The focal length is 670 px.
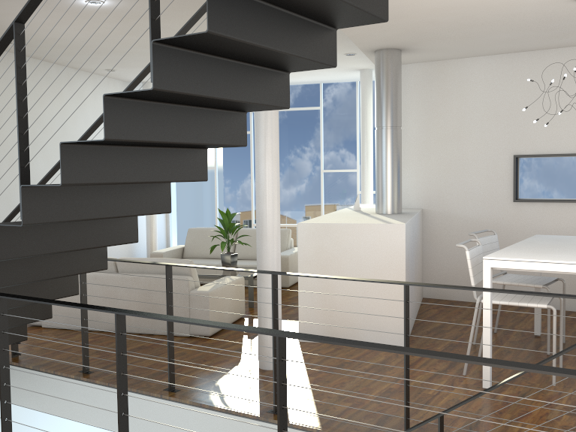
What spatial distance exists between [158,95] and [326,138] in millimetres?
6725

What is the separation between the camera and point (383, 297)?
4562 mm

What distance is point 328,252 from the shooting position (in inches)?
183

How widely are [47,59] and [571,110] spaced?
16.6 ft

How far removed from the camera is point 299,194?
9252 millimetres

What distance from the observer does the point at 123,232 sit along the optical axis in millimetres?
3540

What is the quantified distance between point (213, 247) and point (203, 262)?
2.91 feet

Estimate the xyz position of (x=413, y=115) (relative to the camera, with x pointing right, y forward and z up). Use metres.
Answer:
(1.18, 6.27, 0.94)

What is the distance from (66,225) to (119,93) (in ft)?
3.48

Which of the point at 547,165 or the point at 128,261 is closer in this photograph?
the point at 128,261

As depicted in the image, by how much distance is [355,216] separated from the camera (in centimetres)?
527

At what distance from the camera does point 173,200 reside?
9758 millimetres

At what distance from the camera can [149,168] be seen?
3.00 meters

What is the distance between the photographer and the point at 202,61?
8.30 feet

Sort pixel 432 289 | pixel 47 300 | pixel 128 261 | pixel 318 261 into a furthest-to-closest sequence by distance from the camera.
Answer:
1. pixel 432 289
2. pixel 318 261
3. pixel 128 261
4. pixel 47 300

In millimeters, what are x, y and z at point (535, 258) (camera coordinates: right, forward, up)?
(1308, 3543, -222)

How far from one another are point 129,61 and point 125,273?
9.39 ft

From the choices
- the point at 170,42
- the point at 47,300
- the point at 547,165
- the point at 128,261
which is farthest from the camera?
the point at 547,165

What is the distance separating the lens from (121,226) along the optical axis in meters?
3.52

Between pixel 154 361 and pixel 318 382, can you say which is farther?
pixel 154 361

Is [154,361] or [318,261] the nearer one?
[154,361]

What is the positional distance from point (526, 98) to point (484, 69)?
460mm

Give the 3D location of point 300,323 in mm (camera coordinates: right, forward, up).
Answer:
(85, 4727, -762)
